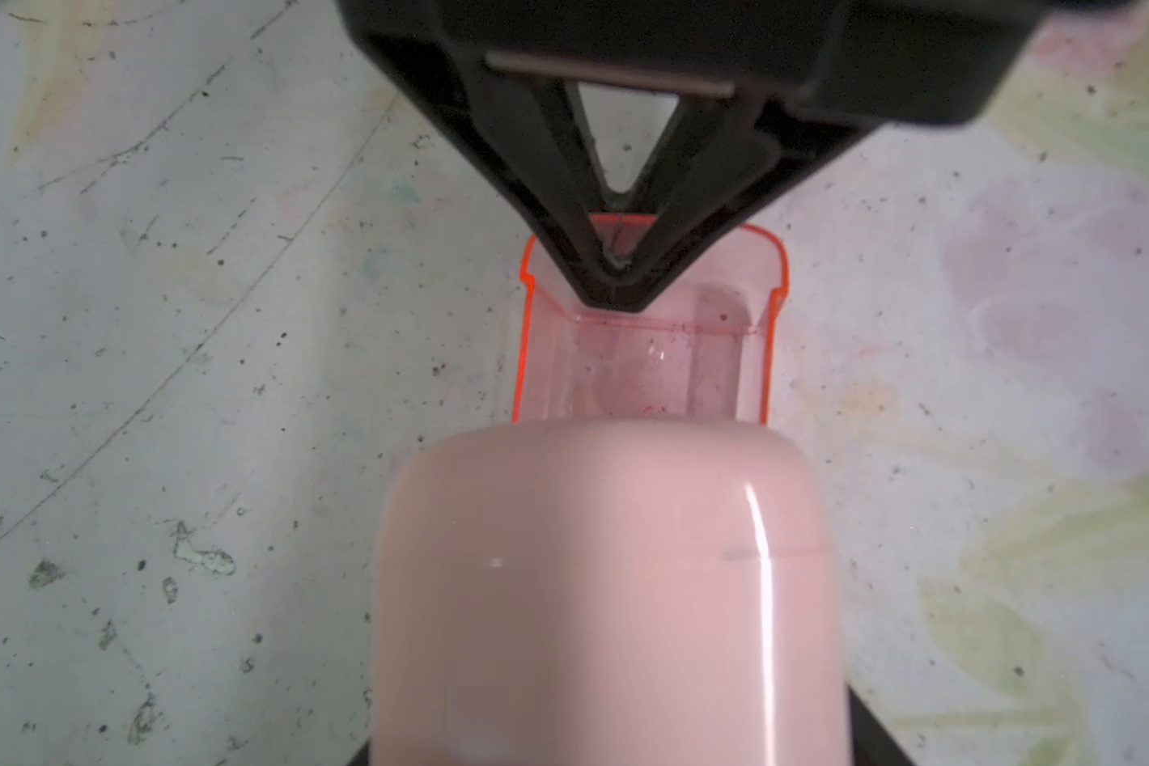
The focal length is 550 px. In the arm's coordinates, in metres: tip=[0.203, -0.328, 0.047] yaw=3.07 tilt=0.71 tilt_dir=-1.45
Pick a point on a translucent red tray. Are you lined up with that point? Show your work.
Translucent red tray: pixel (643, 364)
Going straight down, the gripper lands at: (628, 688)
Error right in the picture ≈ -0.002 m
Error up in the picture ≈ 0.063 m
Picture right, in the arm's axes = (cos(yaw), sin(yaw)) = (cos(3.07), sin(3.07)) = (-0.997, 0.072)
Picture up, in the arm's axes = (-sin(yaw), cos(yaw)) = (-0.072, -0.997)
Move = error right * picture right + error up * picture up = -0.002 * (-0.997, 0.072) + 0.063 * (-0.072, -0.997) = (-0.003, -0.063) m
New position = tip + move = (0.203, -0.328) + (-0.003, -0.063) = (0.200, -0.391) m
Length of the move = sqrt((-0.003)^2 + (-0.063)^2) = 0.063 m
Lined up (within 0.02 m)? 0.063 >= 0.02, so no
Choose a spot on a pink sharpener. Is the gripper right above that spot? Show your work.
Pink sharpener: pixel (610, 649)
Going straight down, the gripper lands at: (628, 688)
Error right in the picture ≈ 0.005 m (measured in the arm's xy plane; from this camera angle, the point appears left of the landing spot)
Error up in the picture ≈ 0.015 m
Picture right, in the arm's axes = (cos(yaw), sin(yaw)) = (cos(3.07), sin(3.07)) = (-0.997, 0.072)
Picture up, in the arm's axes = (-sin(yaw), cos(yaw)) = (-0.072, -0.997)
Move = error right * picture right + error up * picture up = 0.005 * (-0.997, 0.072) + 0.015 * (-0.072, -0.997) = (-0.006, -0.015) m
New position = tip + move = (0.203, -0.328) + (-0.006, -0.015) = (0.197, -0.343) m
Length of the move = sqrt((-0.006)^2 + (-0.015)^2) = 0.016 m
Lined up (within 0.02 m)? 0.016 < 0.02, so yes
